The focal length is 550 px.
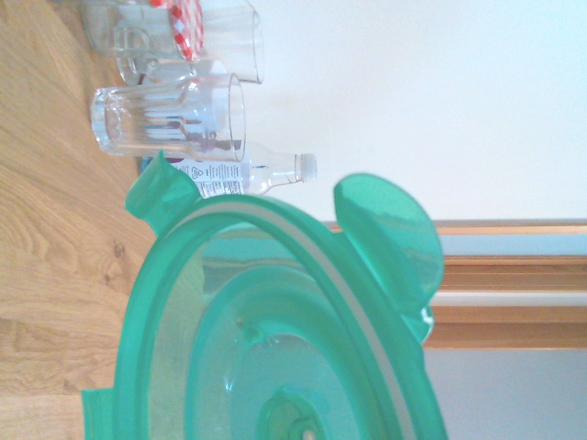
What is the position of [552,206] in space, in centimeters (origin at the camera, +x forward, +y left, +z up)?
(93.8, -43.0, 1.4)

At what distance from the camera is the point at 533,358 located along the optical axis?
2287mm

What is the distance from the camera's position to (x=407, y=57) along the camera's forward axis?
2.280 feet

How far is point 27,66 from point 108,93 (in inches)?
4.49

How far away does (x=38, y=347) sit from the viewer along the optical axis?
42.5 cm

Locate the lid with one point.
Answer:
(274, 340)

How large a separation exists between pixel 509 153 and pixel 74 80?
0.615m

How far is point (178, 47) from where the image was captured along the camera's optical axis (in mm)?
538

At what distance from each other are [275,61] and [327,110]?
0.109 meters

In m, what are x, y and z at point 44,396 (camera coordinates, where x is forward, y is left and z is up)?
(0.431, 0.192, -0.139)

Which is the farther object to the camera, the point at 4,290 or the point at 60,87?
the point at 60,87

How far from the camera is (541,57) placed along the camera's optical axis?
692 mm

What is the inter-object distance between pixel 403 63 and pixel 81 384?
51.4 cm

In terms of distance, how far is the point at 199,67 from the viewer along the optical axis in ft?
1.931

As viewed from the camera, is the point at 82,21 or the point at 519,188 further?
the point at 519,188

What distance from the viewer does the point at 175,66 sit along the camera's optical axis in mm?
589

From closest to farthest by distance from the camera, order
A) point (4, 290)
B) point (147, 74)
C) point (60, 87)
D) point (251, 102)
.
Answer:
point (4, 290), point (60, 87), point (147, 74), point (251, 102)

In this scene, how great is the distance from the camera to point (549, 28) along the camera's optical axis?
2.159ft
